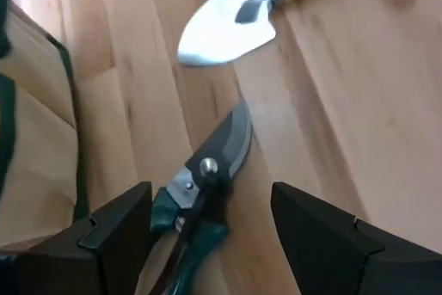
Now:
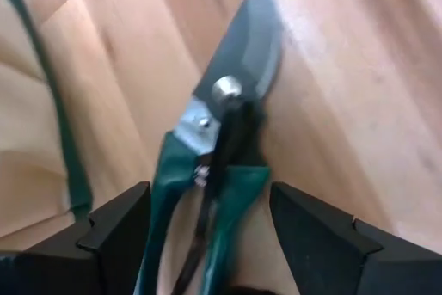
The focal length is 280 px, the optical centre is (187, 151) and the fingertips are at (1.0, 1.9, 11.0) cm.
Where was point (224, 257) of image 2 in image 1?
[183, 290]
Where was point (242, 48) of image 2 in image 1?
[224, 142]
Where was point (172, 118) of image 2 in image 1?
[166, 177]
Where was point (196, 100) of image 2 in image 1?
[186, 168]
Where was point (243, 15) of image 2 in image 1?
[228, 122]
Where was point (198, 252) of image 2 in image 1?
[164, 284]
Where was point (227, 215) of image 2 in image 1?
[194, 254]
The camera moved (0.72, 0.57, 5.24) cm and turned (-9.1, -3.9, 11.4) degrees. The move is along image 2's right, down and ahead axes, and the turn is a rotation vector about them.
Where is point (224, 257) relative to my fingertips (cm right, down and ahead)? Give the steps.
Match in image 1: (183, 290)
Lens distortion: small
With the camera's turn undone = (183, 290) rotated by (9.1, 3.9, -11.4) degrees = (223, 235)
Parallax in y = 235 - 257 = -22 px
Pixels from centre = 235 - 151 = 84 px
Depth = (focal length * move down - pixels from centre * move ahead) / parallax = (280 * 0.57 - 84 * 5.24) / (-22) = (159.6 - 440.16) / (-22) = -280.56 / (-22) = 12.8 cm
Right of the camera = (x - centre x) * depth / focal length = (224 - 187) * 12.8 / 280 = 1.7 cm
Down from the camera = (y - centre y) * depth / focal length = (257 - 151) * 12.8 / 280 = 4.8 cm
From the fingertips = (right, down, depth) - fingertips = (1.7, 4.8, 12.8) - (1.0, 1.9, 11.0) = (0.7, 2.9, 1.8) cm
Between the fingers? no
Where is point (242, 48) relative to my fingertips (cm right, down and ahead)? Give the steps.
Match in image 1: (224, 142)
Lens distortion: small
With the camera's turn undone = (224, 142) rotated by (9.1, 3.9, -11.4) degrees = (237, 87)
Parallax in y = 87 - 48 = 39 px
Pixels from centre = 87 - 151 = -64 px
Depth = (focal length * move down - pixels from centre * move ahead) / parallax = (280 * 0.57 - (-64) * 5.24) / 39 = (159.6 - (-335.36)) / 39 = 494.96 / 39 = 12.7 cm
Right of the camera = (x - centre x) * depth / focal length = (242 - 187) * 12.7 / 280 = 2.5 cm
Down from the camera = (y - centre y) * depth / focal length = (48 - 151) * 12.7 / 280 = -4.7 cm
From the fingertips = (right, down, depth) - fingertips = (2.5, -4.7, 12.7) - (1.0, 1.9, 11.0) = (1.5, -6.6, 1.7) cm
Between the fingers? no
